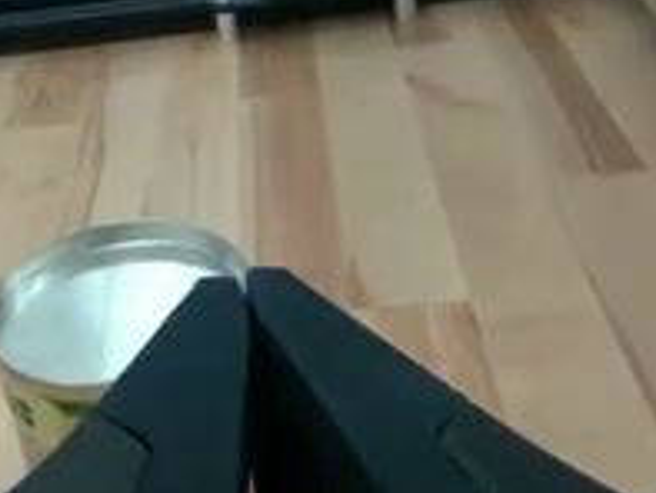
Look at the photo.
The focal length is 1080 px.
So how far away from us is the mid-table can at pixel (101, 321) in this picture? approximately 26 cm
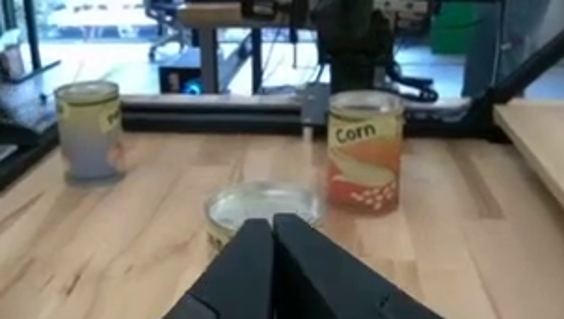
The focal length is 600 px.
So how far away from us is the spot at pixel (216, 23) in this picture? approximately 199 cm
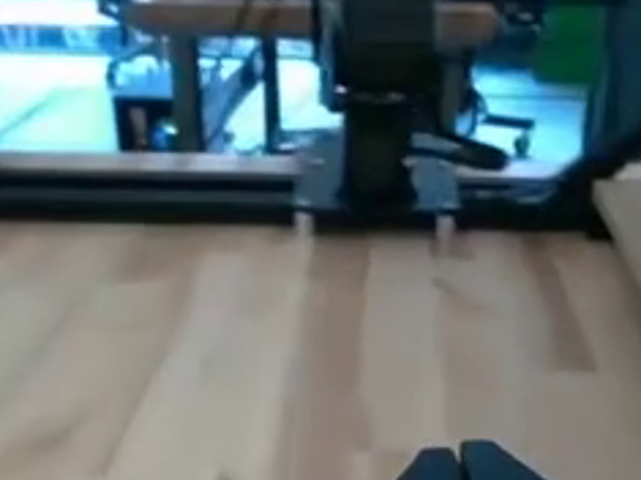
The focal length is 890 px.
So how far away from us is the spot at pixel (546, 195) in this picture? approximately 68 cm
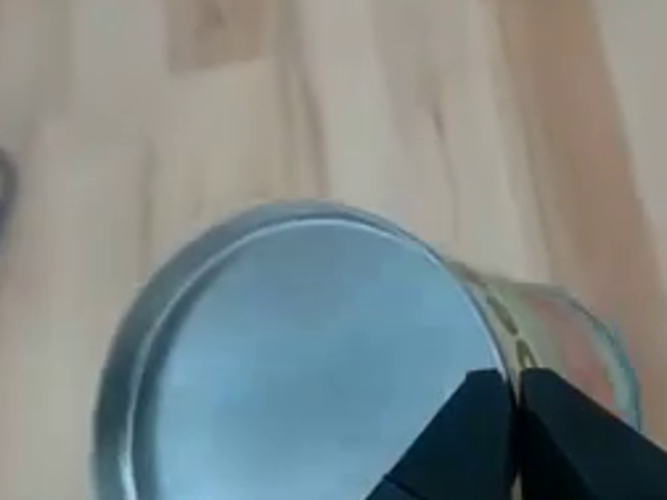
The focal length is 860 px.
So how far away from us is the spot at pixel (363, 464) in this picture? approximately 13 cm
